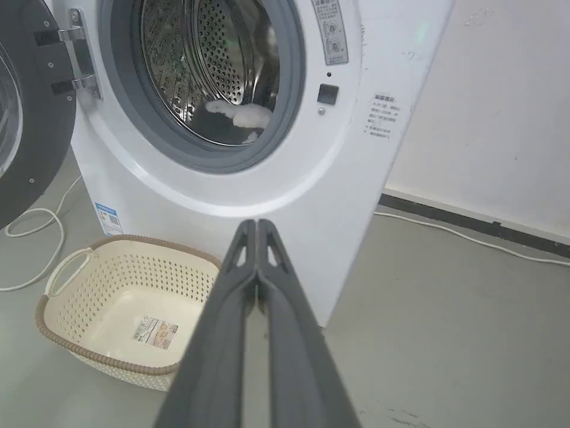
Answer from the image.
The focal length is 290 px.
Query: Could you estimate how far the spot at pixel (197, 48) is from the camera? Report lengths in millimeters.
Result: The depth is 643 mm.
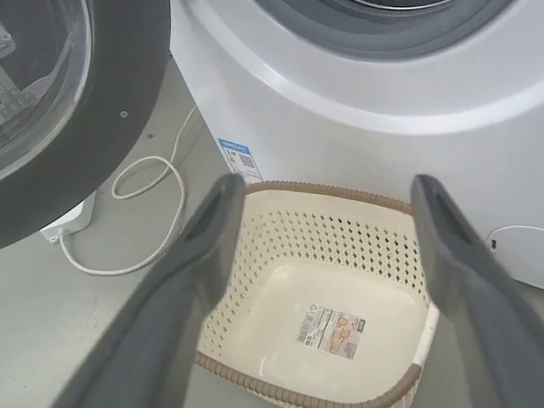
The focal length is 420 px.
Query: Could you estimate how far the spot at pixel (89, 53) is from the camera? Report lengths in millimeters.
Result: The depth is 400 mm.
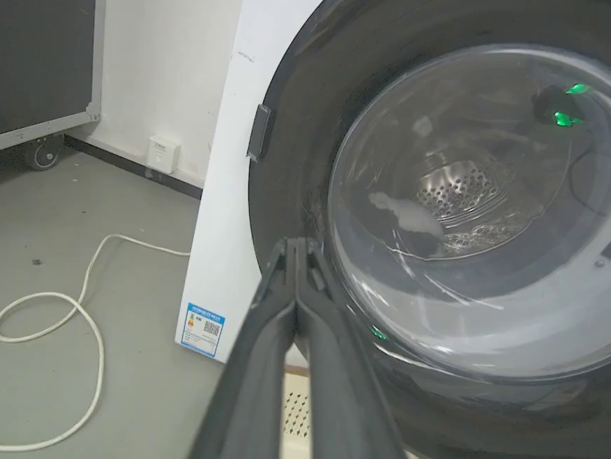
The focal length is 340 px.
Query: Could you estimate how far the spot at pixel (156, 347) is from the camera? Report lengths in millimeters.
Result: The depth is 645 mm.
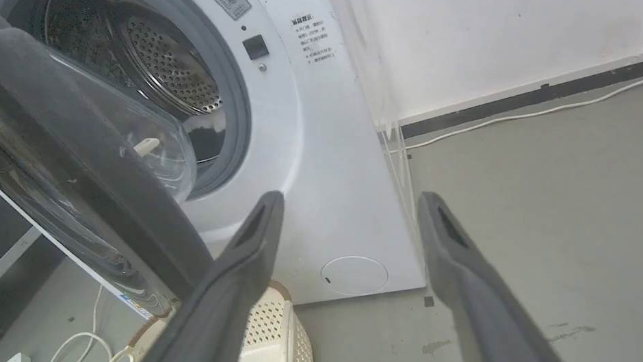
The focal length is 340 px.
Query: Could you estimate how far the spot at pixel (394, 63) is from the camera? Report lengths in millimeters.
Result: The depth is 869 mm.
